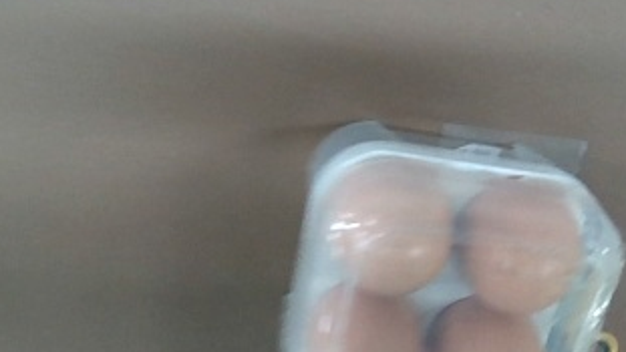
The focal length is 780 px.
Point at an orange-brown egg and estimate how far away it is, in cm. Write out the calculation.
Position in the image: (391, 208)
Edges: (389, 159), (389, 294)
Size in the image = 294 - 159 = 135 px
Real size ≈ 4.4 cm
Depth = focal length * real size / size in the image = 780 * 4.4 / 135 = 25.4 cm
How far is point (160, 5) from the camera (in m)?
0.259
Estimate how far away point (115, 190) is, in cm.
28.3
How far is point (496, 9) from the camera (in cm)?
27.2
